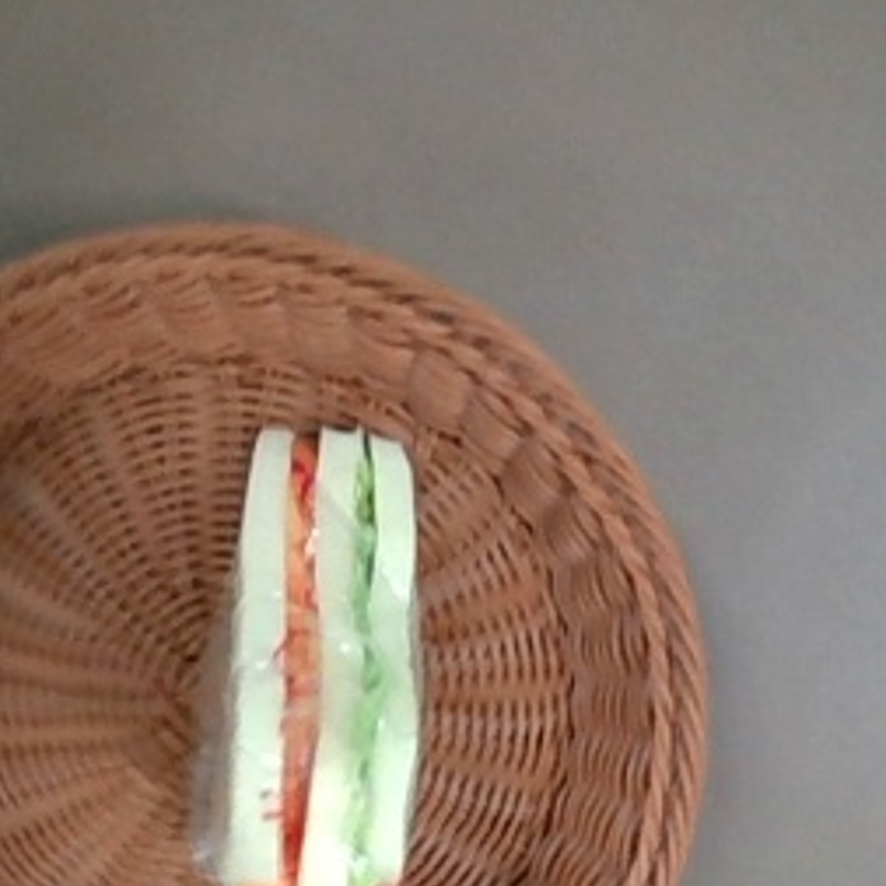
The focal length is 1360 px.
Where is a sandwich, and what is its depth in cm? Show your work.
Position in the image: (323, 646)
Edges: (228, 675), (420, 695)
Apparent size = √((420 - 228)² + (695 - 675)²) = 193 px
Real size ≈ 5.2 cm
Distance from the camera = focal length · real size / apparent size = 1360 · 5.2 / 193 = 36.6 cm
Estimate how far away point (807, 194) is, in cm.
42.5
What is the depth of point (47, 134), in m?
0.43
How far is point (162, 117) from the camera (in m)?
0.43
